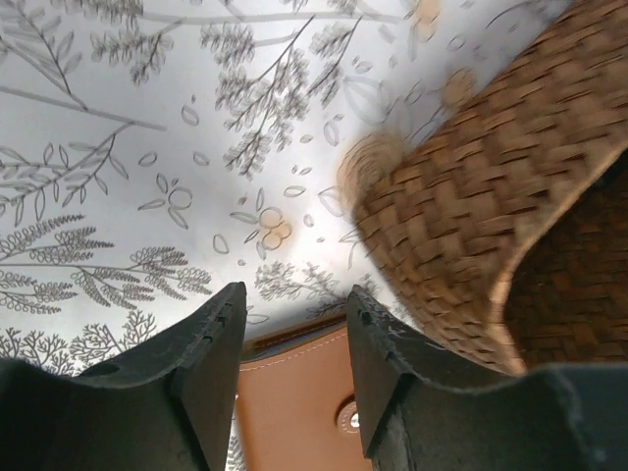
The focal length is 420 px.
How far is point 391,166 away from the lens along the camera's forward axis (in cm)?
18.9

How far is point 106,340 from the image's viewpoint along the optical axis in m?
0.155

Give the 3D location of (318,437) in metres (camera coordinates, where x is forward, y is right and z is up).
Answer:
(0.196, 0.002, -0.095)

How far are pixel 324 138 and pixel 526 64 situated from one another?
0.097 meters

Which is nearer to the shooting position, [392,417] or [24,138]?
[392,417]

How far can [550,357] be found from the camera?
203 millimetres

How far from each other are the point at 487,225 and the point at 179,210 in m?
0.106

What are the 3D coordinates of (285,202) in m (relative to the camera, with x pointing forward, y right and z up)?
(0.171, -0.012, 0.013)

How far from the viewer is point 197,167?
5.95 inches

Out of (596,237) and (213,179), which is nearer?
(213,179)

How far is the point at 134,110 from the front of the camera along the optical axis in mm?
136

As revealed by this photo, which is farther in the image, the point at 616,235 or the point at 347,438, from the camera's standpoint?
the point at 616,235

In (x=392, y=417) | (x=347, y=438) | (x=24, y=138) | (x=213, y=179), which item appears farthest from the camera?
(x=347, y=438)

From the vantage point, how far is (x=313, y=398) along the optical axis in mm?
185

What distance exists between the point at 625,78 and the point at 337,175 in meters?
0.105

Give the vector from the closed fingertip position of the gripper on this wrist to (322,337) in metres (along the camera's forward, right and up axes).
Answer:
(0.033, 0.011, -0.024)

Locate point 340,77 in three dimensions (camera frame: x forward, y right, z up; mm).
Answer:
(165, 10, 62)

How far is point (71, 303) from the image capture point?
0.477 ft

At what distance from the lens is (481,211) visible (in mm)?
142

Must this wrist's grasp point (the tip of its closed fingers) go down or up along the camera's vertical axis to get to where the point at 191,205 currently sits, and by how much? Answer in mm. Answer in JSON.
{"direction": "up", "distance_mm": 31}

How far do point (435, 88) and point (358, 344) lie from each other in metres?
0.128

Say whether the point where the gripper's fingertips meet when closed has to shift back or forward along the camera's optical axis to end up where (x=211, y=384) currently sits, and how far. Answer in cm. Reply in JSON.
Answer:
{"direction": "back", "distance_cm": 6.3}

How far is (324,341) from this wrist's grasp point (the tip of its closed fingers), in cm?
4.3

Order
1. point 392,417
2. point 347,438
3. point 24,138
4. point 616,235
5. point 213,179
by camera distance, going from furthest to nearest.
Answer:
point 616,235 → point 347,438 → point 213,179 → point 24,138 → point 392,417

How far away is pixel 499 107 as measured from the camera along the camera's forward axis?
0.174m

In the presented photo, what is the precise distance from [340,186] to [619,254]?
153mm

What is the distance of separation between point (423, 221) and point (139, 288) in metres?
0.108
